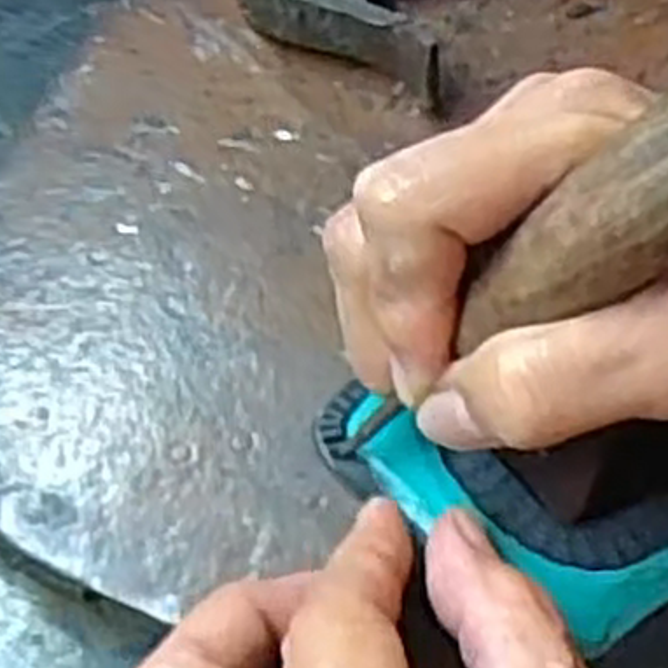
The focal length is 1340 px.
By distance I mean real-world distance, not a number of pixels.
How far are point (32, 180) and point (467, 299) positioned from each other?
148 millimetres

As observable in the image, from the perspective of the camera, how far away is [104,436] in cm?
30.5

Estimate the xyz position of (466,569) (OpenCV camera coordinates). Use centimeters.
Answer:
(2.5, 4.4, 25.7)

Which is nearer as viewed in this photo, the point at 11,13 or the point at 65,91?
the point at 65,91

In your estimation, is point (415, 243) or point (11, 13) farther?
point (11, 13)

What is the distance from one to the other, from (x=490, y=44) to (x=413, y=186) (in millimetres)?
146

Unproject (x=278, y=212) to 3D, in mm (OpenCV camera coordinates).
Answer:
(-14, -31, 340)

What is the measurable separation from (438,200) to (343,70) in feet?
0.453

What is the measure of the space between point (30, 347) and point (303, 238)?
0.237 ft

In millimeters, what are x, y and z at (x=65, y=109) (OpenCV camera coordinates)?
(-75, -62, 366)

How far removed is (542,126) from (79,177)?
0.491 ft

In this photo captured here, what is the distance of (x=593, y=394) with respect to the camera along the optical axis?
0.242 metres

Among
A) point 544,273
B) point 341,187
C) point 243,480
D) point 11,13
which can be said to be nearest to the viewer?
point 544,273

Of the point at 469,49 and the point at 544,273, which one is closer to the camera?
the point at 544,273

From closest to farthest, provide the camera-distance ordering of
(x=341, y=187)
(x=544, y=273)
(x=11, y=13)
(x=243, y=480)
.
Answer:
1. (x=544, y=273)
2. (x=243, y=480)
3. (x=341, y=187)
4. (x=11, y=13)

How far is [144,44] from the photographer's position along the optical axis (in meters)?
0.381

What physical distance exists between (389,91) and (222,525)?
13.5 cm

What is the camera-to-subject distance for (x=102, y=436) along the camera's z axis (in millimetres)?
304

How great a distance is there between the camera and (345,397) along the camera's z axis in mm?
302

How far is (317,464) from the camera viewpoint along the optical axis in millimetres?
295

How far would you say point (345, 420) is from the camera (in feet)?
0.981

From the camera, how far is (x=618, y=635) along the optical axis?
10.63 inches

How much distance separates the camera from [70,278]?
0.334 meters
